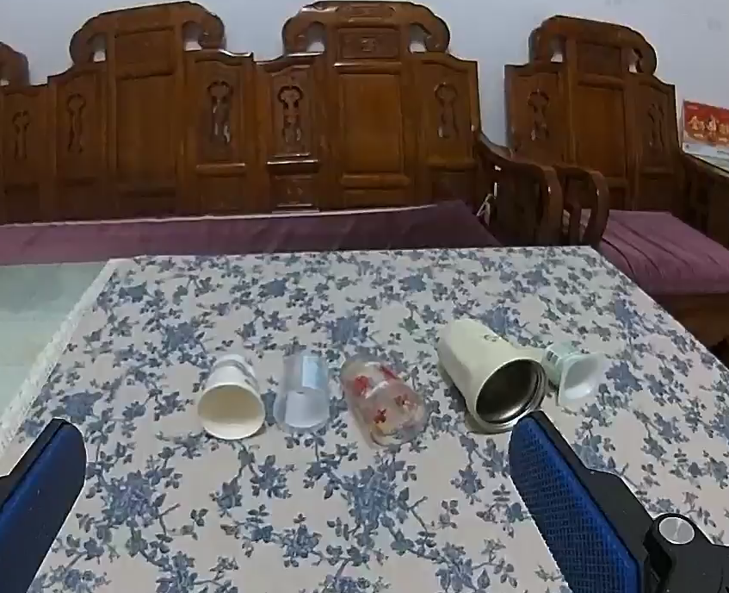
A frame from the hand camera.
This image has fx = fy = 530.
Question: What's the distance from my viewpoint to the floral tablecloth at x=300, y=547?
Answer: 0.416 m.

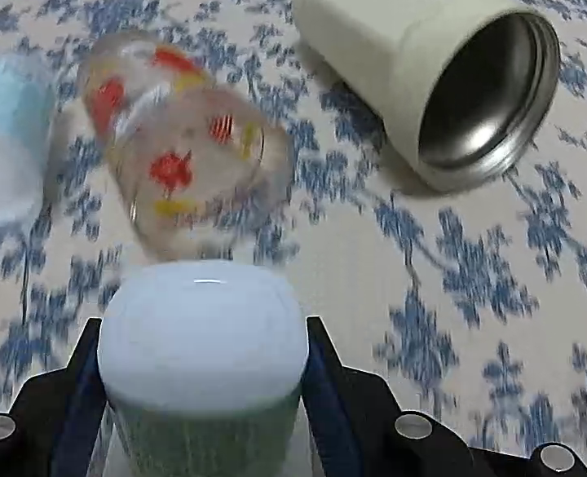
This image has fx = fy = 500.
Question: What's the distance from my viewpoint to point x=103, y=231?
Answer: 0.205 m.

